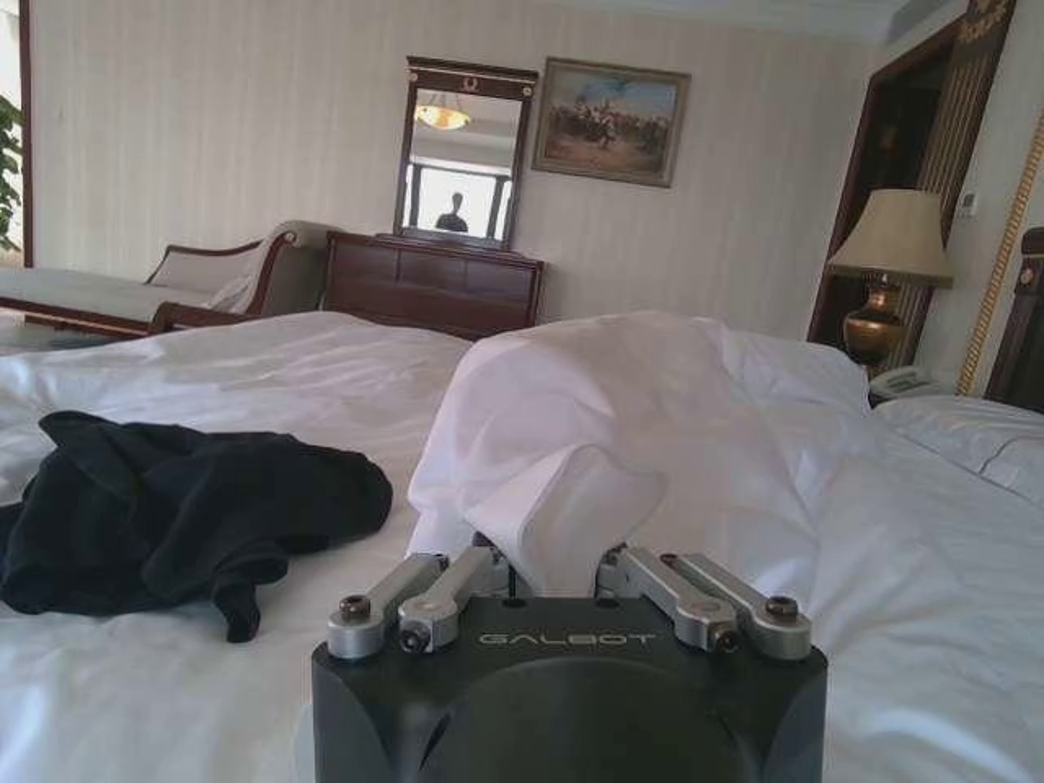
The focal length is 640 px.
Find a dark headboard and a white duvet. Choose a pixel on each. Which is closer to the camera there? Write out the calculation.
Dark headboard: at (454, 289), depth ≈ 335.9 cm
White duvet: at (911, 558), depth ≈ 54.8 cm
Comparison: 54.8 < 335.9
Closer to the camera: white duvet
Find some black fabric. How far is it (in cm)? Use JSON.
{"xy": [139, 517], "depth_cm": 49.4}
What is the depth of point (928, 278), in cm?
224.2
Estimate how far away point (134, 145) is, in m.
3.86
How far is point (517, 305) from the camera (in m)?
3.35
